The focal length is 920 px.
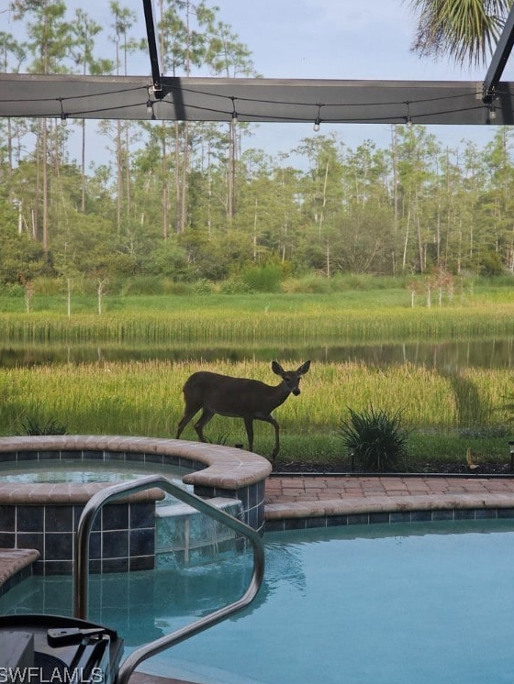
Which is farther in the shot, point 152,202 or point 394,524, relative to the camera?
point 152,202

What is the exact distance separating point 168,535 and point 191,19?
565cm

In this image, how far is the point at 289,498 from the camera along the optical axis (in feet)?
23.7

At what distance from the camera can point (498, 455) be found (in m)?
9.27

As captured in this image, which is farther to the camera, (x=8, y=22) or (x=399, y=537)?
(x=8, y=22)

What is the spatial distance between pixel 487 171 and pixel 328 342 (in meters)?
2.63

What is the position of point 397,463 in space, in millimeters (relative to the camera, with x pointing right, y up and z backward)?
(1325, -1143, -8641)

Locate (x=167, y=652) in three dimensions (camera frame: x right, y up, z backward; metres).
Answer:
(-0.42, -1.47, -4.34)

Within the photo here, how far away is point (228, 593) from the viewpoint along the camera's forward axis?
5.19m

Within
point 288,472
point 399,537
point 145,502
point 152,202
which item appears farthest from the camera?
point 152,202

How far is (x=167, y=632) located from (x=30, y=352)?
6252 millimetres

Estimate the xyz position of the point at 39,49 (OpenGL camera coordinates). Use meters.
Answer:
(-2.29, 3.06, -9.63)

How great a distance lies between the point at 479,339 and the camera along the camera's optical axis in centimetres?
1046

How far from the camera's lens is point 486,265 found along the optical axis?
1044cm

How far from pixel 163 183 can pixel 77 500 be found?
5610mm

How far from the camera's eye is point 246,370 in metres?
10.2

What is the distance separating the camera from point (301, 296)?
1033 centimetres

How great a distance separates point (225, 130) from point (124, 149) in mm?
1132

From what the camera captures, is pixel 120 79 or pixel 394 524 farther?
pixel 120 79

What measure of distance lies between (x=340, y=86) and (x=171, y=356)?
346 cm

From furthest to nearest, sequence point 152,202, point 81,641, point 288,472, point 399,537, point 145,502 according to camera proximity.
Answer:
point 152,202, point 288,472, point 399,537, point 145,502, point 81,641

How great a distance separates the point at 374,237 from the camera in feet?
34.2

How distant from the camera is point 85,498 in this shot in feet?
17.1
